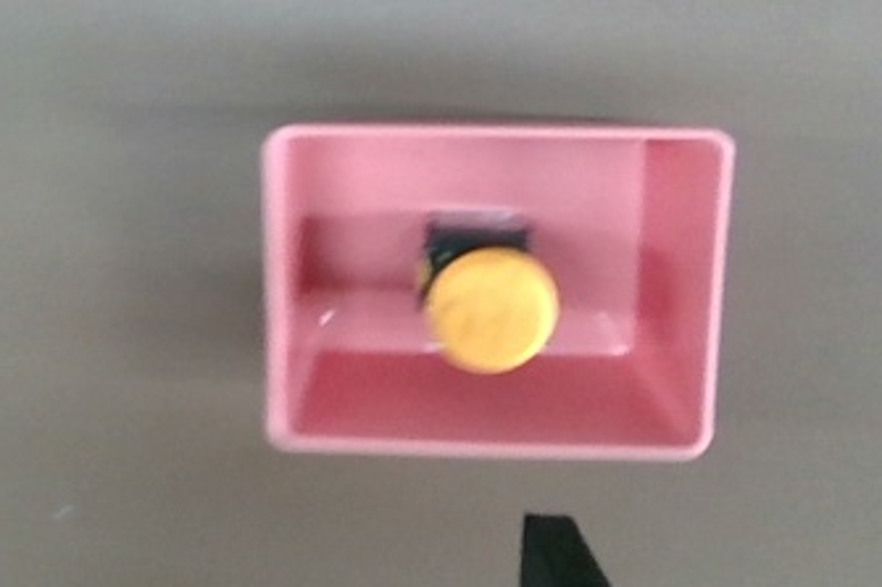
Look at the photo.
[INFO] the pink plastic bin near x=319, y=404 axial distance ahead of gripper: 197 millimeters
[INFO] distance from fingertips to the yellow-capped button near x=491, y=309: 167 millimeters
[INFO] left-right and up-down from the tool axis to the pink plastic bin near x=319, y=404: Right by 20 millimeters, then down by 47 millimeters
